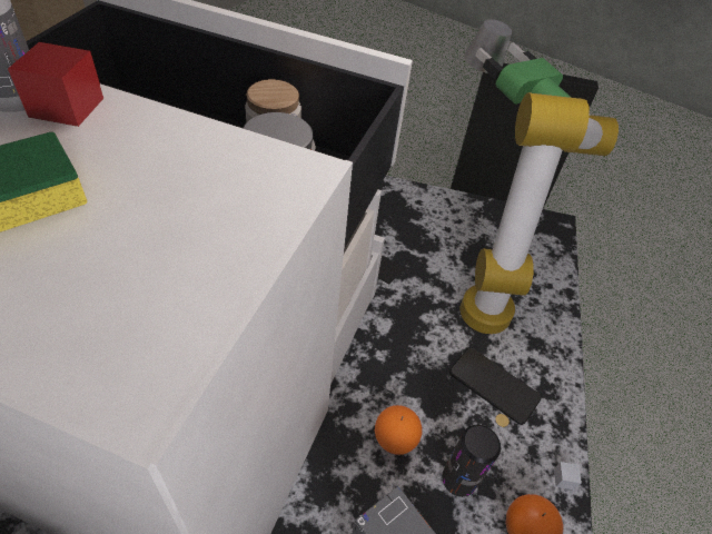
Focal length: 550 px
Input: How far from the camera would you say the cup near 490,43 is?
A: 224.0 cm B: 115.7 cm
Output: B
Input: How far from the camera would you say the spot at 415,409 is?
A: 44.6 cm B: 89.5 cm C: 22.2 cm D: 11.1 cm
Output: B
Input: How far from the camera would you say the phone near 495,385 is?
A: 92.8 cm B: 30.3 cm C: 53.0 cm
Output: A
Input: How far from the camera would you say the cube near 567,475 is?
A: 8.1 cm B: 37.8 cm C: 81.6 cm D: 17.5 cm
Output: C
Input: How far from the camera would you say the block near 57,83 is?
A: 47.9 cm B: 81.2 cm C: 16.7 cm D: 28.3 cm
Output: A
